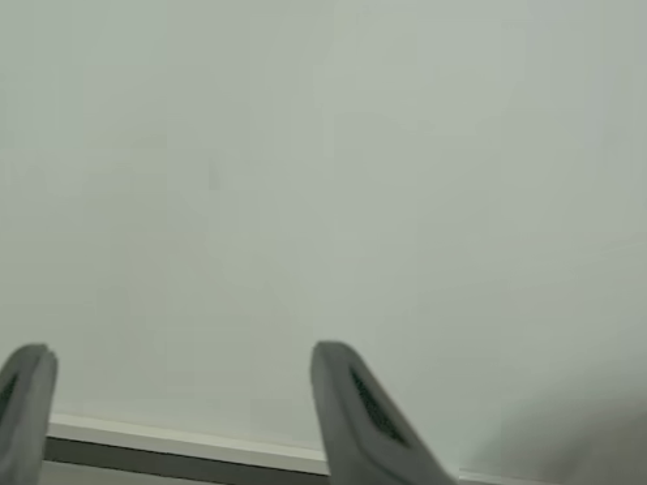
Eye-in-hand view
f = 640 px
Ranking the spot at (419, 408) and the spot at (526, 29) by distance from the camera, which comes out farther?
The spot at (419, 408)
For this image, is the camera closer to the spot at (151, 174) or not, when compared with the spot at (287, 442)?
Yes
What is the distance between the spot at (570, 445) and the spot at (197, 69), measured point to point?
~0.633 meters
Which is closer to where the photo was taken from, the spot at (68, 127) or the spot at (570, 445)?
The spot at (68, 127)
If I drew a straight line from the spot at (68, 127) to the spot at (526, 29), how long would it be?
~0.374 meters
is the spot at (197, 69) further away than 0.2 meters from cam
Yes
